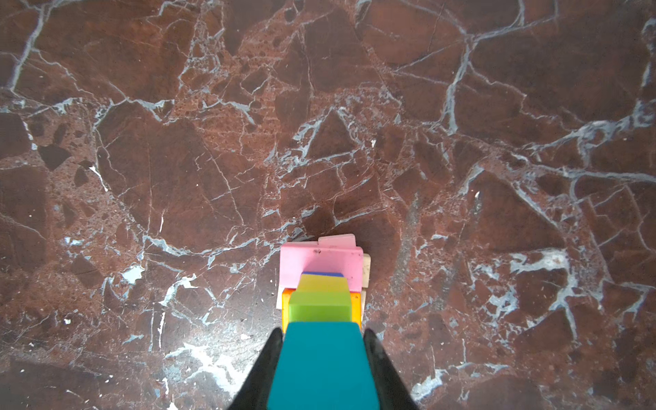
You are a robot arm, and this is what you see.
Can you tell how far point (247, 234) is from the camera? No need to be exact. approx. 8 inches
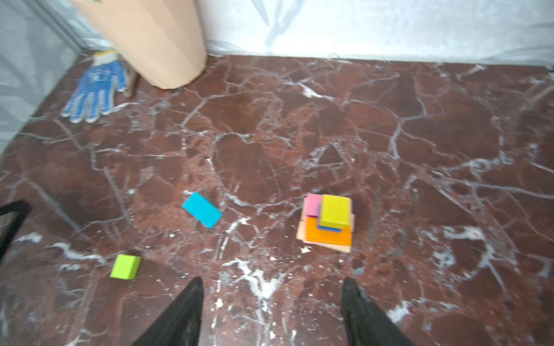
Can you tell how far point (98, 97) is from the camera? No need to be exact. approx. 19 inches
